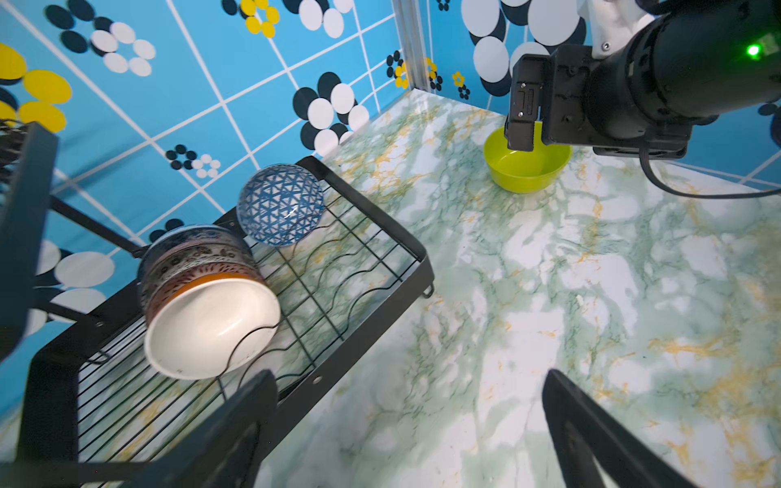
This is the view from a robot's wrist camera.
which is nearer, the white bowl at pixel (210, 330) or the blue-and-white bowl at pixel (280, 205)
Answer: the white bowl
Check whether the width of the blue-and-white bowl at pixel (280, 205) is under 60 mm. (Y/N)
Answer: N
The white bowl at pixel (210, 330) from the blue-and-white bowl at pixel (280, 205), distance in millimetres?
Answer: 171 mm
